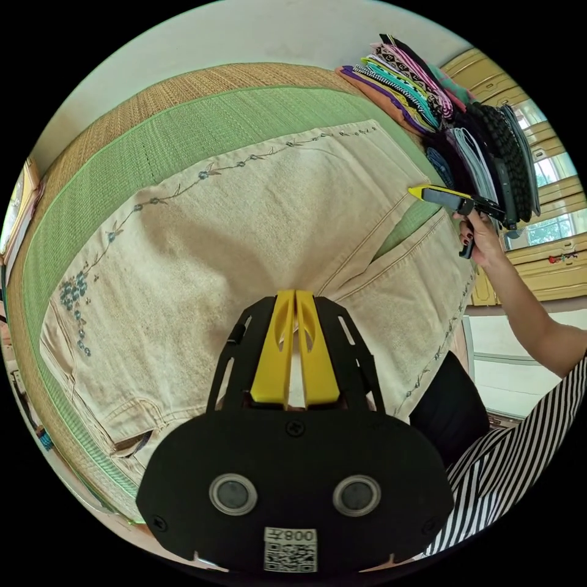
| farther from lens, pixel (248, 373) or pixel (186, 385) | Pixel (186, 385). |
| far object pixel (268, 358) vs pixel (143, 335) | Pixel (143, 335). |
| sensor-to-pixel (225, 236) distance | 19 centimetres. |
| camera-nearest of pixel (175, 287) and pixel (343, 155) | Pixel (175, 287). |
